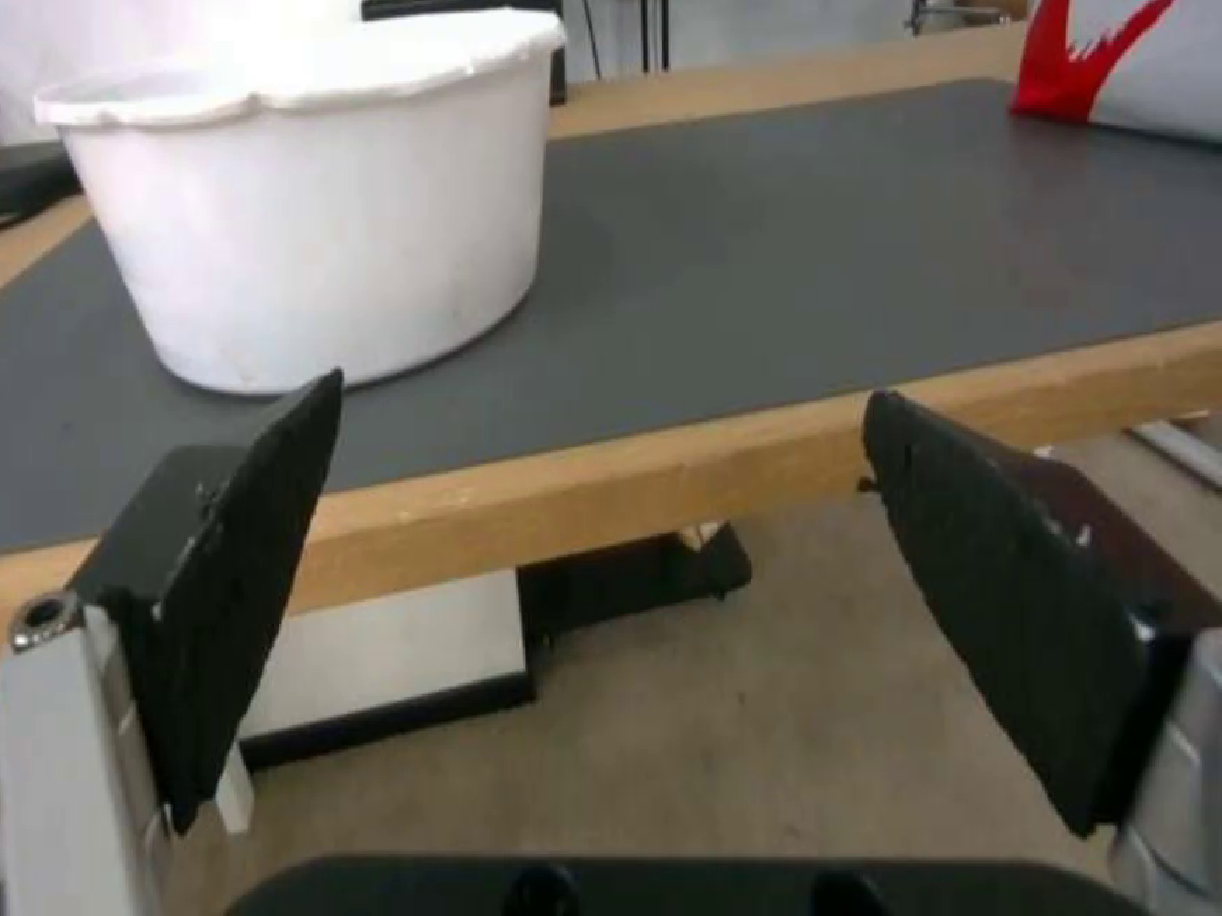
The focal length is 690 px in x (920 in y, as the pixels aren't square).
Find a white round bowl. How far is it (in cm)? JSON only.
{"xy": [310, 199], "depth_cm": 24.8}
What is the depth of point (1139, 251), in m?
0.335
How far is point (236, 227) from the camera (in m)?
0.250
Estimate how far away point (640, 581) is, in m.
1.380
